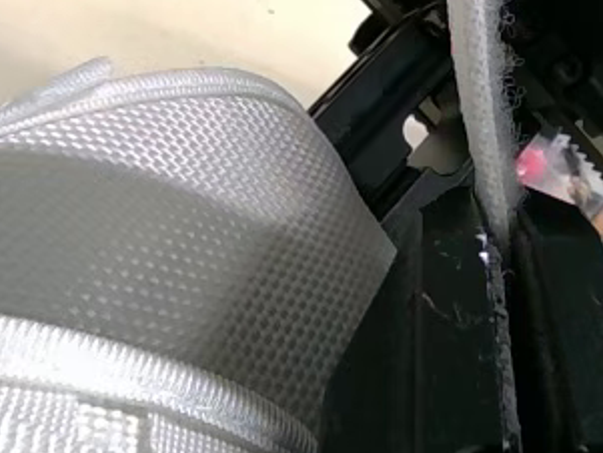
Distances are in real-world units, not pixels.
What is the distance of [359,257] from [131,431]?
0.140 feet

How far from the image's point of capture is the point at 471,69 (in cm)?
8.5

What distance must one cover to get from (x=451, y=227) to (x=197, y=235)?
1.40 inches

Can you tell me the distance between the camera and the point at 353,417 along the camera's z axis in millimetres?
64

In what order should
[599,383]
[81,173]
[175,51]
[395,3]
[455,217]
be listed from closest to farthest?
[599,383], [455,217], [81,173], [395,3], [175,51]

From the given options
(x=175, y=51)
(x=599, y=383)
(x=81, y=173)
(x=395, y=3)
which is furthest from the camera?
(x=175, y=51)

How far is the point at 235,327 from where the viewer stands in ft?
0.316

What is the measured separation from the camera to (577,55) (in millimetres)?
117

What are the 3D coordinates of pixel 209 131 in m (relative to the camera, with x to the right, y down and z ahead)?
(-0.013, -0.014, 0.112)

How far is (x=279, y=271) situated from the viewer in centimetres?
10.2

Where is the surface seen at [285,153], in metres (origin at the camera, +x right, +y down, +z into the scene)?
(-0.002, -0.011, 0.113)

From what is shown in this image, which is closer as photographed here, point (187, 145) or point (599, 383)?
point (599, 383)

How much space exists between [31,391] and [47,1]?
0.197 m

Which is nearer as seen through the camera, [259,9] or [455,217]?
[455,217]

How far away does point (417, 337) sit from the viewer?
6.6cm

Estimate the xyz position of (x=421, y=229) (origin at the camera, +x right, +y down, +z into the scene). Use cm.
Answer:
(1.2, 0.0, 8.1)

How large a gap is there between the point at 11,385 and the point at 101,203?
0.034 meters

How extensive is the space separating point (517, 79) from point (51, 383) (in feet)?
0.272

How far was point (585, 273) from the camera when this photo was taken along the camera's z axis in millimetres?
70

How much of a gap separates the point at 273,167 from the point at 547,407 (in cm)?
5.9

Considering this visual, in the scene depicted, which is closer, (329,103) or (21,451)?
(21,451)

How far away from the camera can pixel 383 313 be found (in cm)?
7.1

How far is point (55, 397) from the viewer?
0.073 meters
